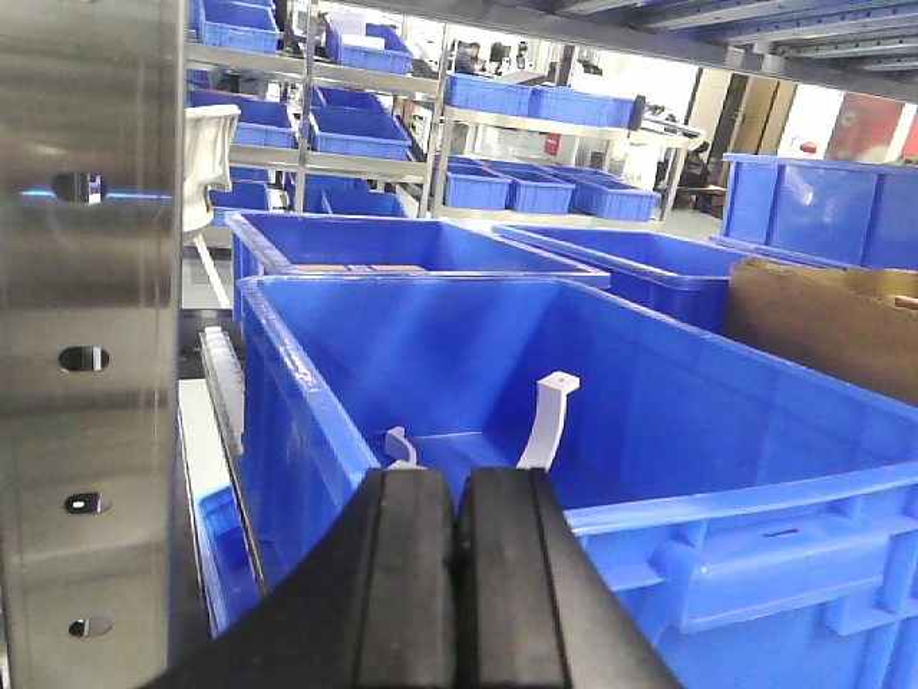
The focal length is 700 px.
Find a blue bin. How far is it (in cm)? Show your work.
Pixel: (849, 214)
Opposite edges: (817, 258), (824, 162)
Size in pixels = sqrt((824 - 817)^2 + (258 - 162)^2) = 96 px
Real size: about 15.3 cm
Depth = focal length * real size / size in pixels = 700 * 15.3 / 96 = 111.6 cm
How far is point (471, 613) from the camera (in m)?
0.079
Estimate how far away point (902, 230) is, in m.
1.031
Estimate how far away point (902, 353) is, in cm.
57.8
